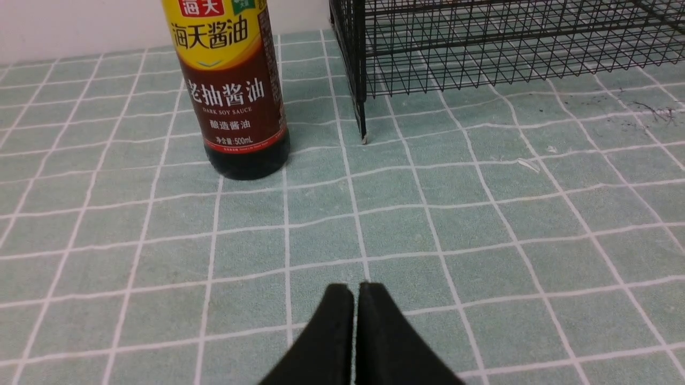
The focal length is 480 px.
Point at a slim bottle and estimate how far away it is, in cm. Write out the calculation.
Pixel: (236, 90)
Edge pixels: (189, 92), (279, 77)
Size in pixels = √((279 - 189)² + (92 - 77)²) = 91 px
Physical size ≈ 5.8 cm
Depth = focal length × physical size / size in pixels = 480 × 5.8 / 91 = 30.6 cm
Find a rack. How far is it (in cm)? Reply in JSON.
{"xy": [482, 43], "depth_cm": 49.8}
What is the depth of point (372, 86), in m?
0.440
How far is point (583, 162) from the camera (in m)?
0.352
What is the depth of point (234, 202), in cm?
33.1
